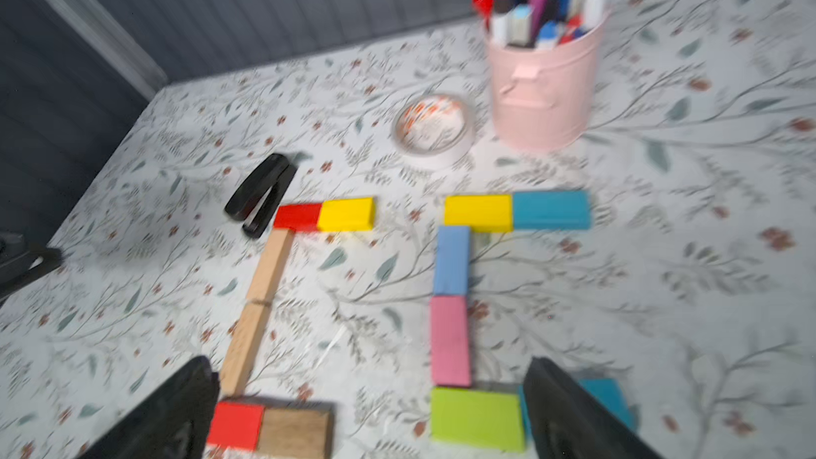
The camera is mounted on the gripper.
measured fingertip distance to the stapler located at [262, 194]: 33.8 centimetres
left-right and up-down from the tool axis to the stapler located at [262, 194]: 13.6 centimetres to the left, then 10.1 centimetres down
